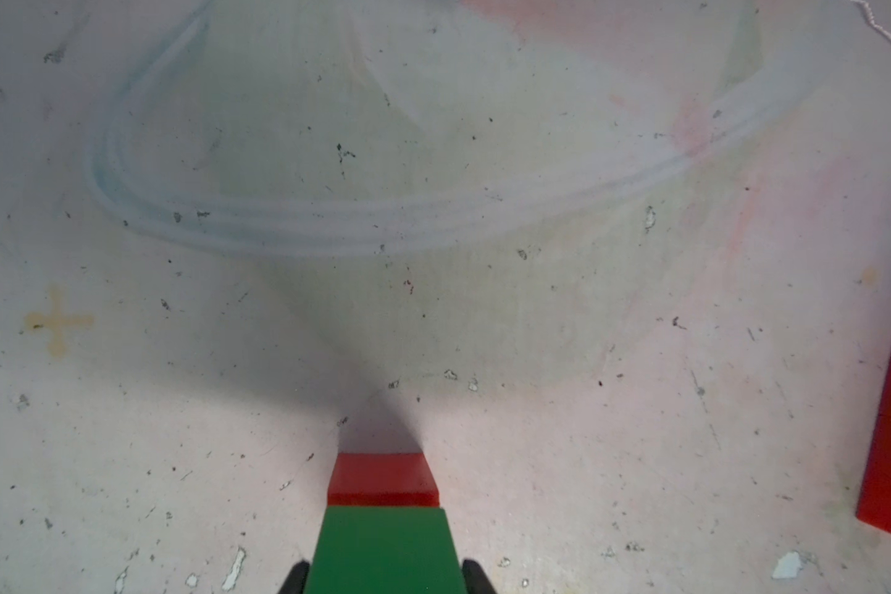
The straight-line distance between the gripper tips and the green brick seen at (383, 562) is 15 millimeters.
